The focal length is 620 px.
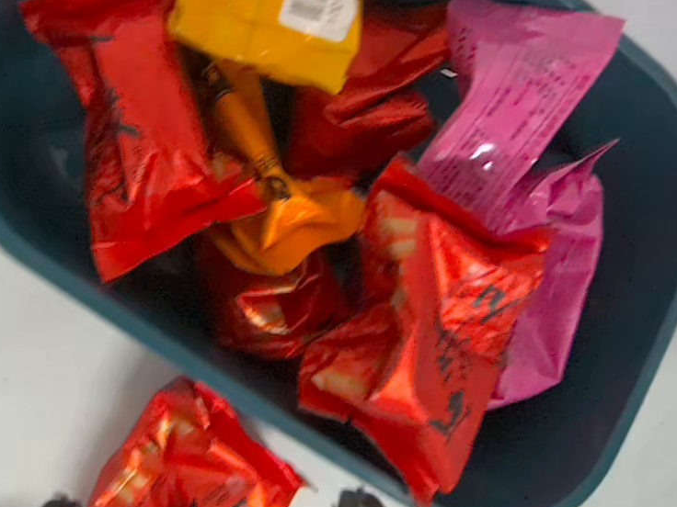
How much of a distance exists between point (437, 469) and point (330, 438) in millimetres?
30

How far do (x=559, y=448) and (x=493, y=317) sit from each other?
71mm

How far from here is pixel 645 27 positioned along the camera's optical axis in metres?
0.319

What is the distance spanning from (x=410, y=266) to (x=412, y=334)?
0.057ft

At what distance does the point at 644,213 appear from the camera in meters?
0.263

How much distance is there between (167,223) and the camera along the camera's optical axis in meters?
0.176

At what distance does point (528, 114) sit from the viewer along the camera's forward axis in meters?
0.220

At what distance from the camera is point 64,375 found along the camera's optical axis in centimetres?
22.1

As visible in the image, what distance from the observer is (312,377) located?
0.625 ft

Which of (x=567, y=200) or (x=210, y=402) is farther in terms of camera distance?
(x=567, y=200)

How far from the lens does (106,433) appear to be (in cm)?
23.1

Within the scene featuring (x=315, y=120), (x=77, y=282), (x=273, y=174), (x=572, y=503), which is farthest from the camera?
(x=572, y=503)

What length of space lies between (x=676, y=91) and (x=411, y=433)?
0.146 meters

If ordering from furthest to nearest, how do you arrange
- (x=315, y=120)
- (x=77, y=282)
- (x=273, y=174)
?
(x=315, y=120)
(x=273, y=174)
(x=77, y=282)

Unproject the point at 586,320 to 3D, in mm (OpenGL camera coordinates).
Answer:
(85, -20, -265)

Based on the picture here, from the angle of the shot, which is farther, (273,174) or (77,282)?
(273,174)

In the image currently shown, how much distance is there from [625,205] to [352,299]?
11.3 cm

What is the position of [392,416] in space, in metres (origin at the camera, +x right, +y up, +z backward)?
(0.012, -0.041, -0.187)

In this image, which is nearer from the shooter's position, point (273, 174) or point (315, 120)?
point (273, 174)

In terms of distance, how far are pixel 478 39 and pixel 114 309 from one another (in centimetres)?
14.1

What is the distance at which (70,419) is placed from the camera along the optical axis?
0.224 metres

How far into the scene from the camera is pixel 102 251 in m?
0.172

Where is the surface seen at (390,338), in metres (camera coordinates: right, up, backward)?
(0.012, -0.022, -0.194)
